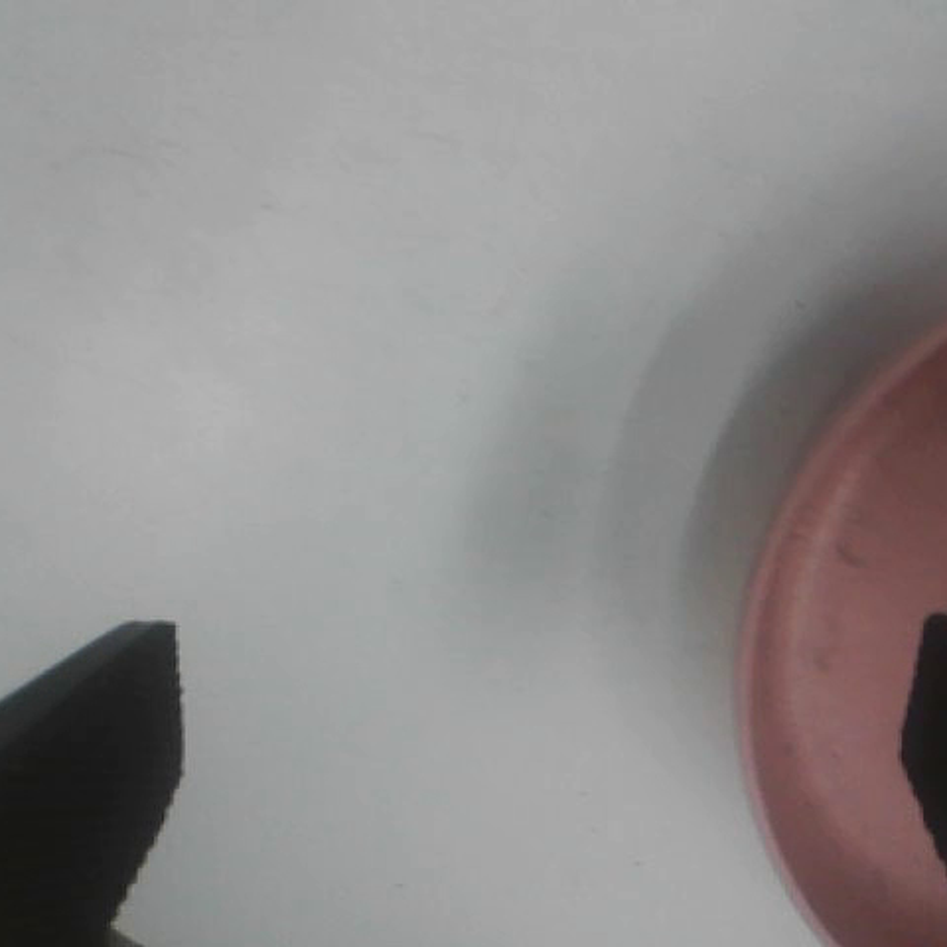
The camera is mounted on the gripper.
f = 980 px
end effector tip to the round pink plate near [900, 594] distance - 13.4cm
